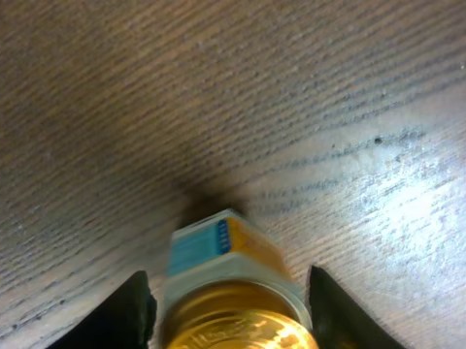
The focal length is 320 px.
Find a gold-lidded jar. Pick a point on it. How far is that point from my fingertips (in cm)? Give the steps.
Where the fingertips would meet: pixel (215, 288), depth ≈ 9.5 cm
Gold-lidded jar: pixel (234, 315), depth ≈ 6.8 cm
Forward = object depth - fingertip depth = 6.8 - 9.5 = -2.7 cm
Right of the fingertips ≈ 0.4 cm
Down from the fingertips ≈ -0.4 cm
Total distance = √(forward² + right² + down²) = √((-2.7)² + 0.4² + (-0.4)²) = 2.8 cm
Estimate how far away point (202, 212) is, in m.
0.117
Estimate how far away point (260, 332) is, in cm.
6.8
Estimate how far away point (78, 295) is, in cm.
12.5
